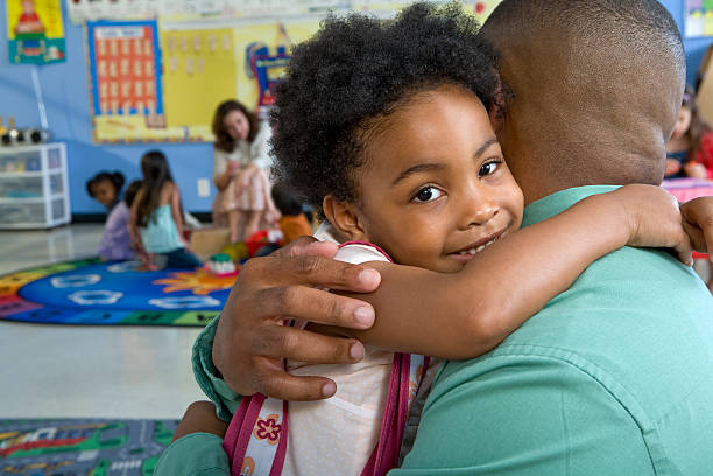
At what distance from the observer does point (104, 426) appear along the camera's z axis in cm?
224

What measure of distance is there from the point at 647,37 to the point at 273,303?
0.56 meters

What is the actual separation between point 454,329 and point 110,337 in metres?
2.94

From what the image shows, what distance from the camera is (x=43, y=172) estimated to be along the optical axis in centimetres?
680

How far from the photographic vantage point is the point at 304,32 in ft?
22.3

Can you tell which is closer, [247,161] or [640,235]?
[640,235]

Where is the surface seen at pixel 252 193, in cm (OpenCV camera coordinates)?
(-81, -35, 520)

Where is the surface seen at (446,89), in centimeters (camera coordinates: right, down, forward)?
(12, -20, 89)

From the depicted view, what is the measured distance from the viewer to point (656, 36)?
0.84 meters

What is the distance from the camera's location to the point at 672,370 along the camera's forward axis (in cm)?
57

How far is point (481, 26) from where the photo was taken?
1.01 meters

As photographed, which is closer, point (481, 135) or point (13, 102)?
point (481, 135)

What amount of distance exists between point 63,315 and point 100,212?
3968 mm

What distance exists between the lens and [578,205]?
692mm

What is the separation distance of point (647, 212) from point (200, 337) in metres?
0.65

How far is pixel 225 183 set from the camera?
5363 mm

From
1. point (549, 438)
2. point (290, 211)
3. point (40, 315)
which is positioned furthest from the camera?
point (290, 211)

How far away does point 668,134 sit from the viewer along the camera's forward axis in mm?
875

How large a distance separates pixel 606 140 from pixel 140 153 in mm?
7000

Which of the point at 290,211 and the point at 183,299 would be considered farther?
the point at 290,211

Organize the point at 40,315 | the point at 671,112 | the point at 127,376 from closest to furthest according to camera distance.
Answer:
the point at 671,112 → the point at 127,376 → the point at 40,315

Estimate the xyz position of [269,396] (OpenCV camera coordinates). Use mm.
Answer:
(-102, 186, 791)

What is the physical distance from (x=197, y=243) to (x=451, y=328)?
489cm
